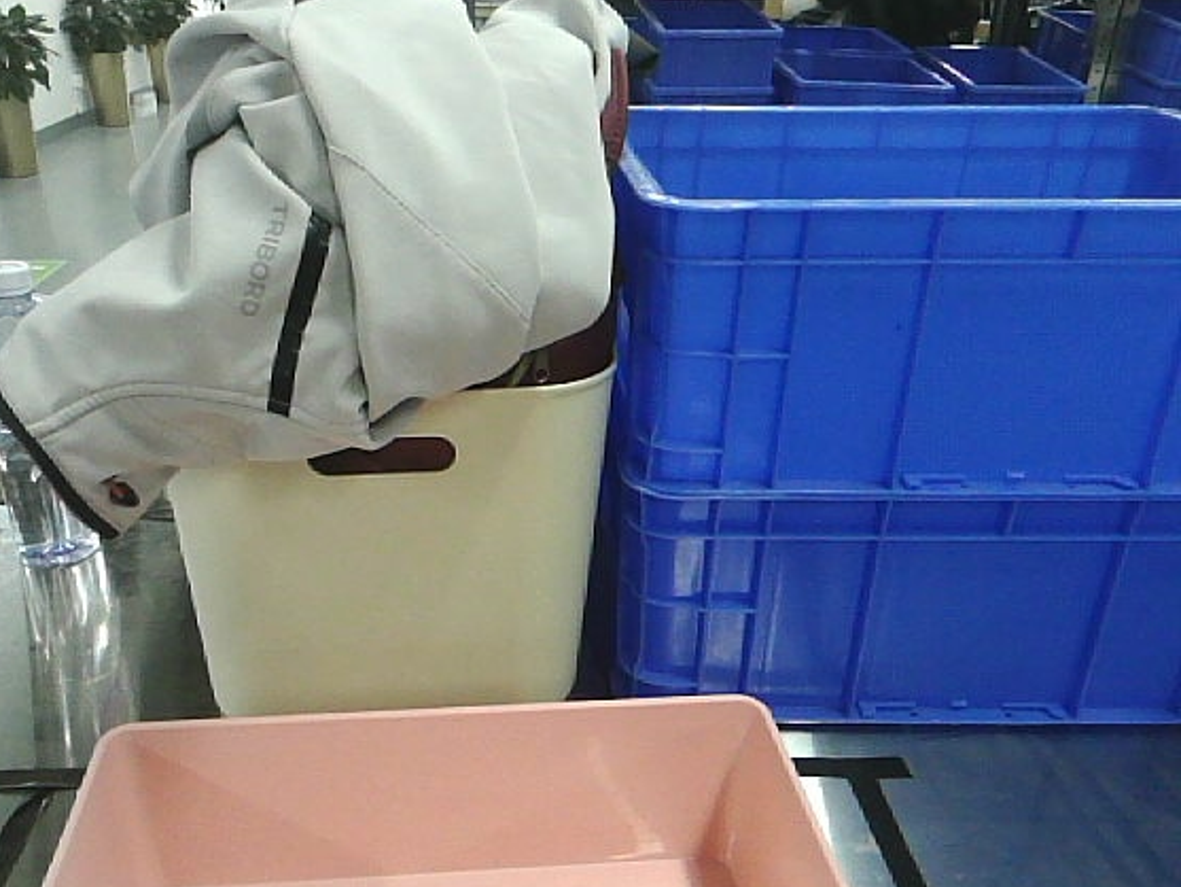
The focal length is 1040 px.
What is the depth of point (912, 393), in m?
0.557
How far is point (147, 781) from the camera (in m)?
0.511
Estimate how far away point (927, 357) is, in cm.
55.0
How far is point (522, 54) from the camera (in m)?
0.522
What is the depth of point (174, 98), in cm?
53.4
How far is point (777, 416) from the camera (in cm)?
55.9
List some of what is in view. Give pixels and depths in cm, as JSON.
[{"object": "pink plastic bin", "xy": [685, 822], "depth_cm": 54.4}, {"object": "cream plastic basket", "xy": [473, 580], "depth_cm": 58.6}, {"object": "clear water bottle", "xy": [7, 298], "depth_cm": 74.3}, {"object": "grey jacket", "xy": [359, 204], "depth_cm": 41.1}]
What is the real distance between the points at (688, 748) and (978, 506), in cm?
22.2
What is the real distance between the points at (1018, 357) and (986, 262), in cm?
5.9
